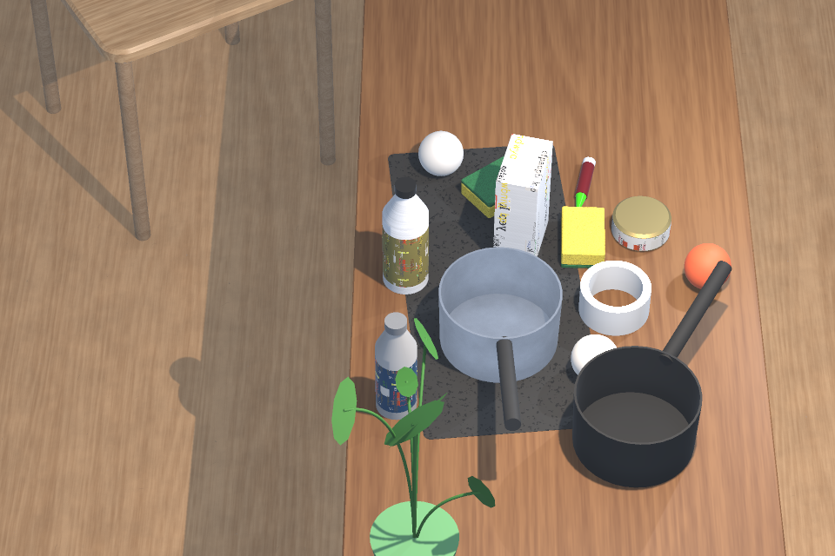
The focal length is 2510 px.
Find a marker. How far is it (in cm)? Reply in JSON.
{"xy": [584, 181], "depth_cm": 369.7}
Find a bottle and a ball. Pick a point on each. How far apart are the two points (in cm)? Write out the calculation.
Bottle: at (405, 240), depth ≈ 348.6 cm
Ball: at (704, 262), depth ≈ 353.1 cm
Offset across the image ≈ 42.0 cm
Depth offset = 353.1 − 348.6 = 4.5 cm
Straight-line distance = √(offset across the image² + depth offset²) = √(42.0² + 4.5²) = 42.2 cm
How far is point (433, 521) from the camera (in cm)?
317.3
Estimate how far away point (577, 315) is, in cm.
354.3
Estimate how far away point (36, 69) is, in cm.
480.6
